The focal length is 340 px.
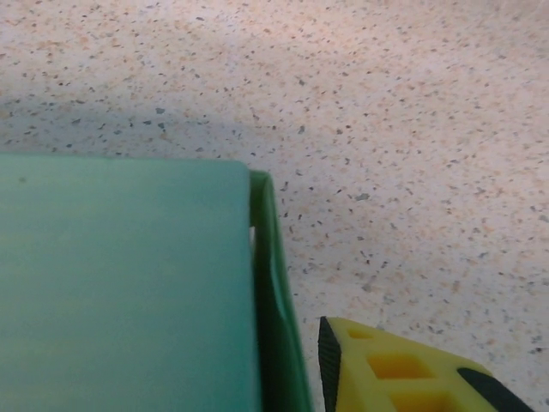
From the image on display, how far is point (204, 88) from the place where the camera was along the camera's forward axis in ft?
0.57

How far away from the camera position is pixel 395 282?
0.494ft

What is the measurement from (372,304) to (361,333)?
71 millimetres

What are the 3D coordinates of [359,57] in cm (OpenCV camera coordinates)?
(5.1, -9.2, 20.2)

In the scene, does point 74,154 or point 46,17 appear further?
point 46,17

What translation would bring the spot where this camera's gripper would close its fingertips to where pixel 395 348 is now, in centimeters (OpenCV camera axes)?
(2.4, -0.5, -2.3)

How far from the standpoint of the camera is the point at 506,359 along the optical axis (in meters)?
0.14

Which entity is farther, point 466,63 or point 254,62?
point 466,63

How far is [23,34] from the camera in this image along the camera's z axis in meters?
0.17

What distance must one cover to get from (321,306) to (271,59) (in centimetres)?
13.7

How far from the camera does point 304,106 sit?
7.13 inches

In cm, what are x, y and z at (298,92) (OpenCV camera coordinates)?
(1.3, -6.4, 18.4)

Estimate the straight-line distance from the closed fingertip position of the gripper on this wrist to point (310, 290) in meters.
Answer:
0.05

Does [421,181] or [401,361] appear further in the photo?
[421,181]

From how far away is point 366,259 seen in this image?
0.15m

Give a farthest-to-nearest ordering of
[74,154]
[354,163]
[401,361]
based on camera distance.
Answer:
[354,163] > [74,154] > [401,361]

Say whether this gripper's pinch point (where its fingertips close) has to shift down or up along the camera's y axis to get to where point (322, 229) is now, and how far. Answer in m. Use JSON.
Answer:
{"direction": "up", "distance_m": 0.025}

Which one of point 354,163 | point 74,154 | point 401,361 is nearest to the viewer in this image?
point 401,361

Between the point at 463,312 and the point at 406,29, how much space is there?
17.9 centimetres

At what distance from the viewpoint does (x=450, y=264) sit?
158mm

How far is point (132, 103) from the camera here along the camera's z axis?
165 mm

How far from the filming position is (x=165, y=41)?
18.4 centimetres

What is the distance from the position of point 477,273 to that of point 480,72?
136 millimetres

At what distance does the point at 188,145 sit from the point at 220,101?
0.03 metres

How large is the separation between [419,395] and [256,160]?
0.410 feet

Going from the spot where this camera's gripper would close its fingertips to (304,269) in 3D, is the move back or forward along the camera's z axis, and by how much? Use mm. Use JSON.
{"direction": "forward", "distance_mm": 53}

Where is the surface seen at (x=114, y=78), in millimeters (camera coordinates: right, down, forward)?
(-82, -67, 169)
